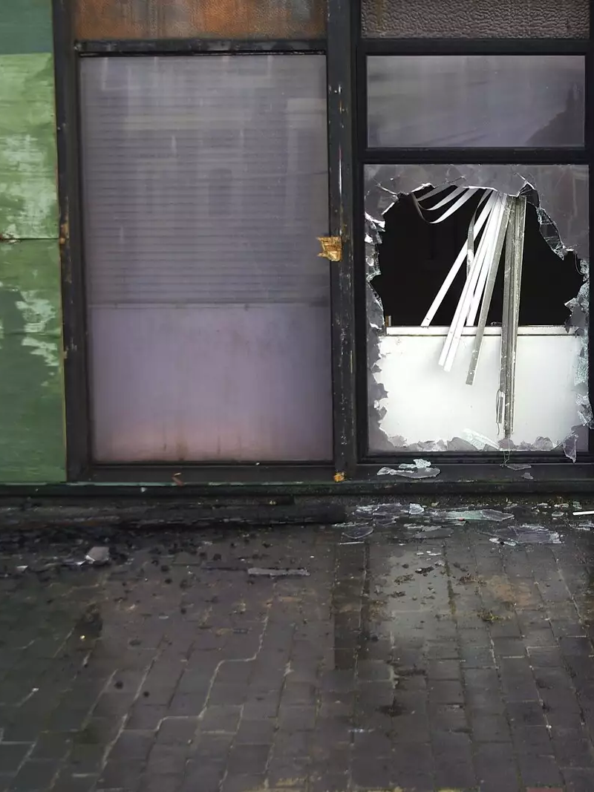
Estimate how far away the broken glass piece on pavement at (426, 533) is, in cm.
677.3
